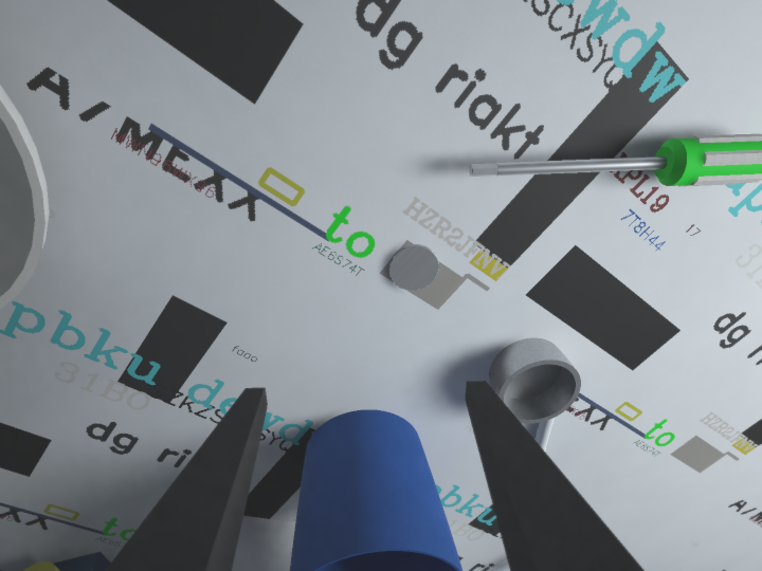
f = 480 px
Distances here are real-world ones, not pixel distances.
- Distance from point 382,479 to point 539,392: 0.098 m
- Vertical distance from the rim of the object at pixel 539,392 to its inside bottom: 0.014 m
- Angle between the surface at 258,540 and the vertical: 0°
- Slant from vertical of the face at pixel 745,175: 82°
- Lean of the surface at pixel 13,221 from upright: 50°
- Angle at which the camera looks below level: 59°
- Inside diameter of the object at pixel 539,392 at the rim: 0.036 m
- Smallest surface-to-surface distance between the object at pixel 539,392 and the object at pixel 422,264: 0.058 m
